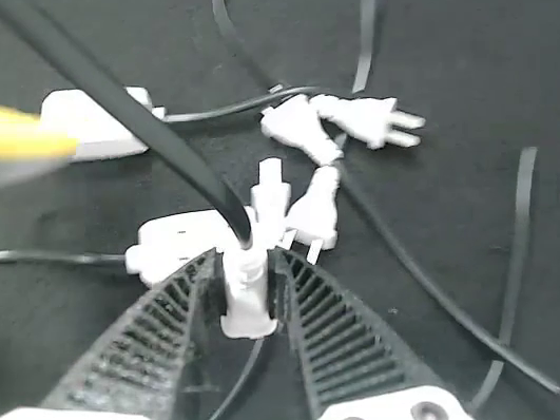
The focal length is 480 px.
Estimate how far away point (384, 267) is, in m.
0.212
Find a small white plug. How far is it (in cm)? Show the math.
Location: (372, 120)
Opposite edges: (329, 120), (423, 125)
Span in the image = √((423 − 329)² + (125 − 120)²) = 94 px
Real span ≈ 4.5 cm
Depth = focal length × real span ÷ span in the image = 480 × 4.5 ÷ 94 = 23.0 cm
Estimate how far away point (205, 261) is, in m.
0.122
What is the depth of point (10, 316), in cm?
21.2
